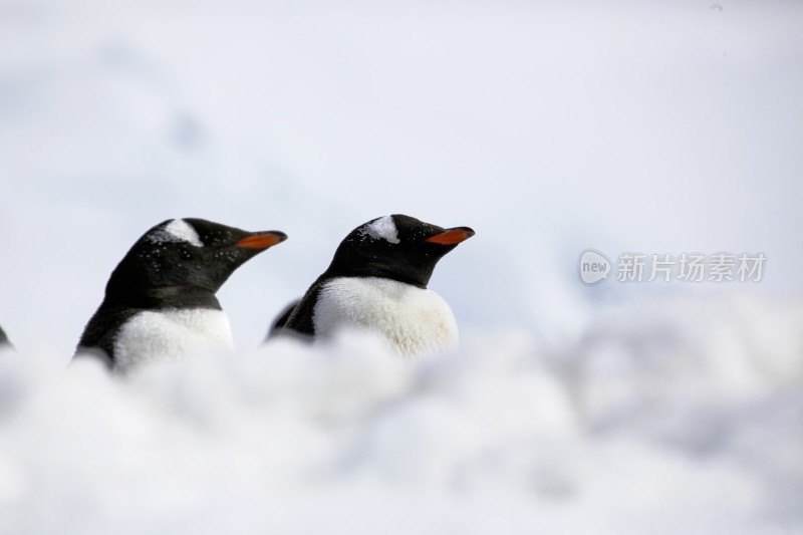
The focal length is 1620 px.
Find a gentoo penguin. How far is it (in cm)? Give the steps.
Position in the image: (171, 293)
Endpoints: (76, 355), (275, 231)
Apparent size = √((275 - 76)² + (355 - 231)²) = 234 px
Actual size ≈ 27.0 cm
Depth = focal length × actual size / apparent size = 1620 × 27.0 / 234 = 186.9 cm
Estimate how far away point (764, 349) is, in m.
1.178
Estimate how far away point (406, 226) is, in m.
2.072
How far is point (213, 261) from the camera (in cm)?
190.3
